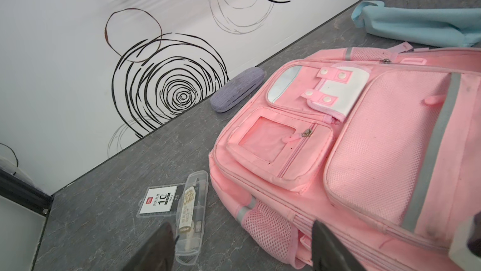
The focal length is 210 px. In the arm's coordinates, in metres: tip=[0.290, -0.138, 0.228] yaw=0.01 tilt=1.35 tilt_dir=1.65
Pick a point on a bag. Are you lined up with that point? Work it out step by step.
Bag: at (379, 142)
Spot straight below the gripper: below the image
Offset right in the image ≈ 0.124 m
Offset up in the image ≈ 0.115 m
Image right, in the arm's axes = (cos(yaw), sin(yaw)) = (cos(0.01), sin(0.01)) = (1.000, 0.010)
Image up, in the arm's axes = (-sin(yaw), cos(yaw)) = (-0.010, 1.000)
Move = offset right × image right + offset up × image up = 0.124 × (1.000, 0.010) + 0.115 × (-0.010, 1.000) = (0.123, 0.116) m
Target = tip + move = (0.290, -0.138) + (0.123, 0.116) = (0.413, -0.022) m
Distance to move = √(0.123² + 0.116²) = 0.169 m
Lined up (within 0.02 m)? 0.169 ≥ 0.02, so no
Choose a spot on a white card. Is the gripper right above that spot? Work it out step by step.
White card: at (159, 199)
Spot straight below the gripper: below the image
Offset right in the image ≈ -0.230 m
Offset up in the image ≈ 0.167 m
Image right, in the arm's axes = (cos(yaw), sin(yaw)) = (cos(0.01), sin(0.01)) = (1.000, 0.010)
Image up, in the arm's axes = (-sin(yaw), cos(yaw)) = (-0.010, 1.000)
Move = offset right × image right + offset up × image up = -0.230 × (1.000, 0.010) + 0.167 × (-0.010, 1.000) = (-0.232, 0.165) m
Target = tip + move = (0.290, -0.138) + (-0.232, 0.165) = (0.058, 0.027) m
Distance to move = √((-0.232)² + 0.165²) = 0.285 m
Lined up (within 0.02 m)? 0.285 ≥ 0.02, so no
